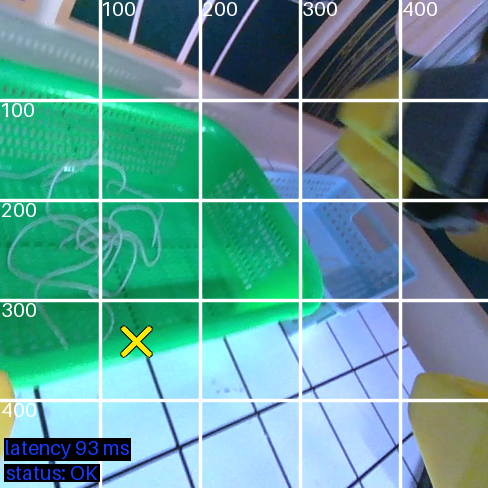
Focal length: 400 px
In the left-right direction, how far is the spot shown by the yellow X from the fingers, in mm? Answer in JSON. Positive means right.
{"right_mm": -44}
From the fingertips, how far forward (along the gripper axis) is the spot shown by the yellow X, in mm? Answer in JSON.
{"value_mm": 126}
